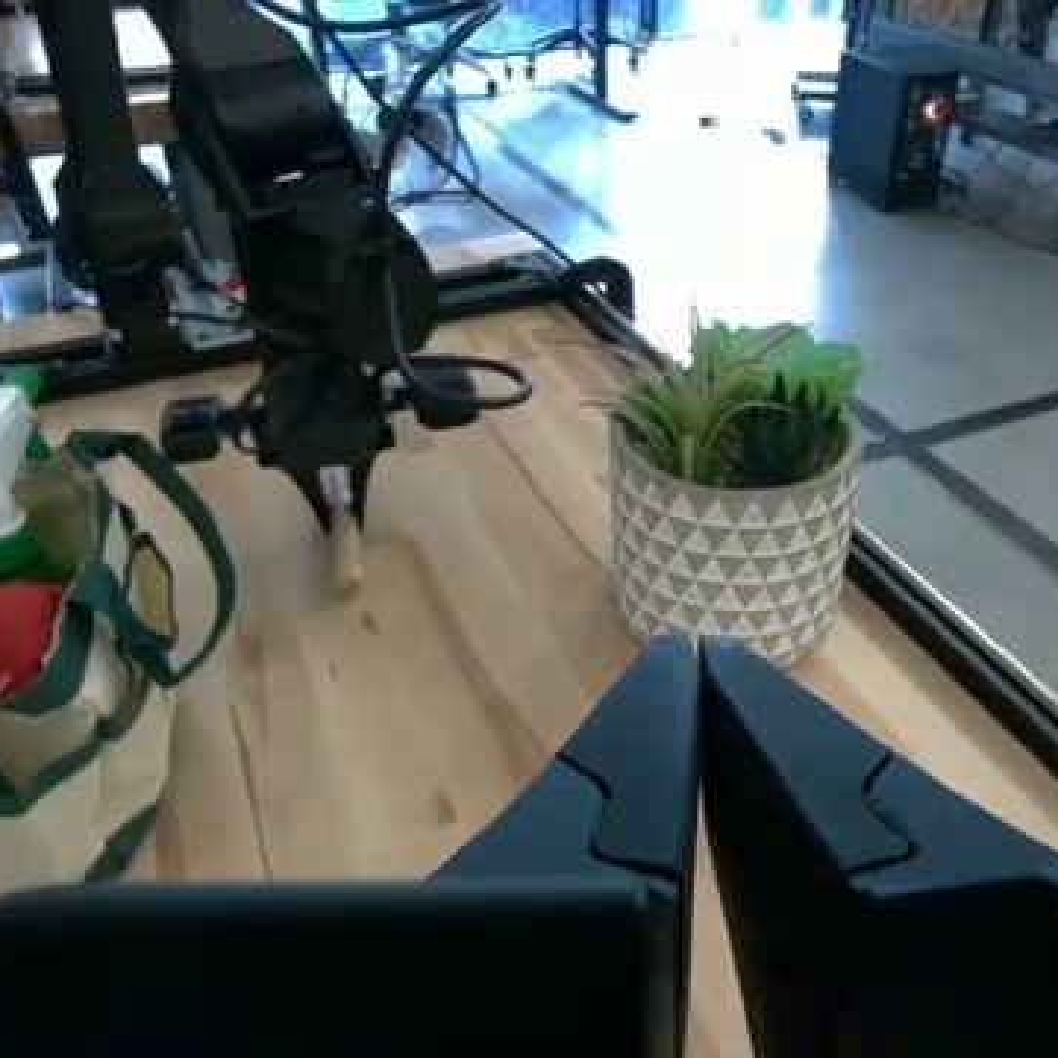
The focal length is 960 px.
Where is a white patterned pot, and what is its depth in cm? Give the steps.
Location: (727, 553)
Endpoints: (614, 545), (846, 548)
Span in the image = √((846 − 614)² + (548 − 545)²) = 232 px
Physical span ≈ 12.0 cm
Depth = focal length × physical span / span in the image = 960 × 12.0 / 232 = 49.7 cm
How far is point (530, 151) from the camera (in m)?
4.075
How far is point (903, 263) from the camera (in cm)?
315.6
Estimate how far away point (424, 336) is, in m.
0.493
